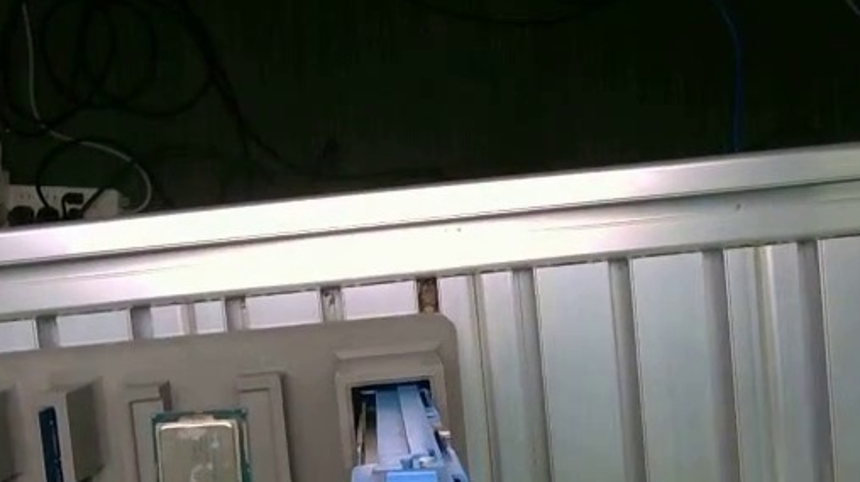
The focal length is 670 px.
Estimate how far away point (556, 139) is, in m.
1.101
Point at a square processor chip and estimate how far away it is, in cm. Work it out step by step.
Pixel: (202, 469)
Opposite edges: (156, 460), (246, 456)
Apparent span = sqrt((246 - 156)**2 + (460 - 456)**2) = 90 px
Real span ~ 3.5 cm
Distance = focal length * real span / apparent span = 670 * 3.5 / 90 = 26.1 cm
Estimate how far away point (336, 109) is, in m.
1.097
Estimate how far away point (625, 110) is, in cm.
110.1
